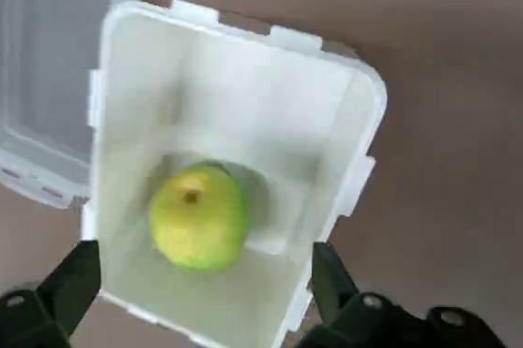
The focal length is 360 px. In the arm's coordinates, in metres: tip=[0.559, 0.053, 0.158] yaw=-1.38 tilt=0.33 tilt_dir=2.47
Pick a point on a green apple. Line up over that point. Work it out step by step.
Green apple: pixel (200, 209)
Going straight down, the gripper lands at: (269, 130)
Offset right in the picture ≈ -0.040 m
Offset up in the picture ≈ -0.045 m
Picture right, in the arm's axes = (cos(yaw), sin(yaw)) = (cos(-1.38), sin(-1.38)) = (0.190, -0.982)
Picture up, in the arm's axes = (-sin(yaw), cos(yaw)) = (0.982, 0.190)
Move = offset right × picture right + offset up × picture up = -0.040 × (0.190, -0.982) + (-0.045) × (0.982, 0.190) = (-0.052, 0.031) m
Target = tip + move = (0.559, 0.053) + (-0.052, 0.031) = (0.507, 0.084) m
Distance to move = √((-0.052)² + 0.031²) = 0.061 m
Lined up to begin with (within 0.02 m)? 0.061 ≥ 0.02, so no
